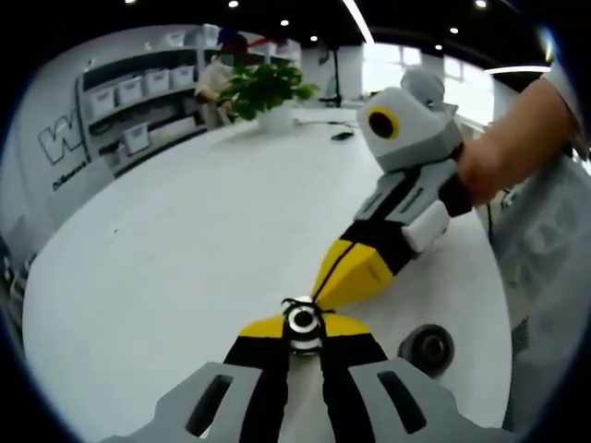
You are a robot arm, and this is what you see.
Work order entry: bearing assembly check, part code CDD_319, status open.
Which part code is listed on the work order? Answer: CDD_319
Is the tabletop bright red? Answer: No, it's white.
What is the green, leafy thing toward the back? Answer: It is a potted plant.
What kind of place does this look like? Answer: An indoor workspace or lab.
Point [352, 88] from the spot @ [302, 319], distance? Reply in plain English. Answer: The 3D distance between point [352, 88] and the spot @ [302, 319] comes to 205.0 inches.
